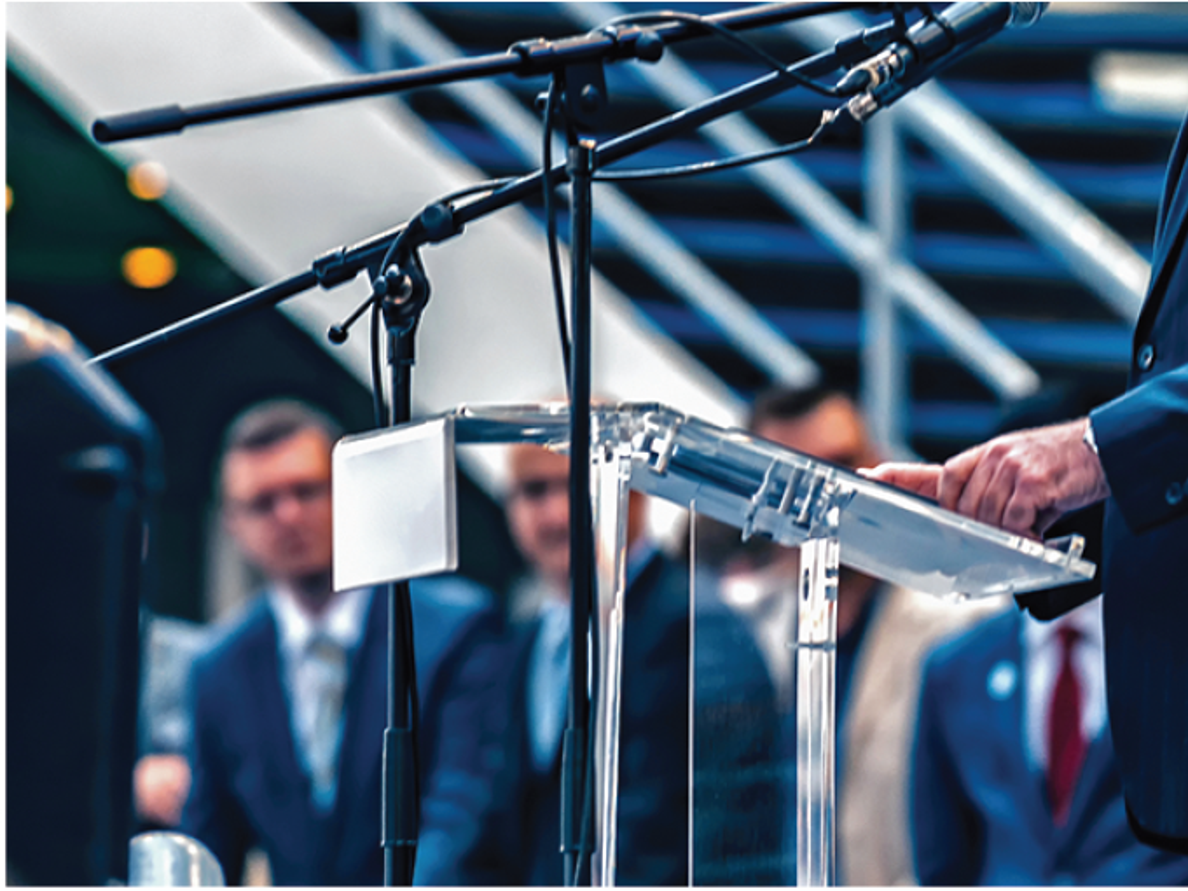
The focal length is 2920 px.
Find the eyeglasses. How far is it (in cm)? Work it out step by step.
Pixel: (280, 495)
Endpoints: (233, 509), (329, 486)
Span in the image = √((329 - 233)² + (509 - 486)²) = 99 px
True span ≈ 13.0 cm
Depth = focal length × true span / span in the image = 2920 × 13.0 / 99 = 383.4 cm
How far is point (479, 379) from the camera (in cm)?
450.3
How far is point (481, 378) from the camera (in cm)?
450.3
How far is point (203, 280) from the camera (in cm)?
526.9
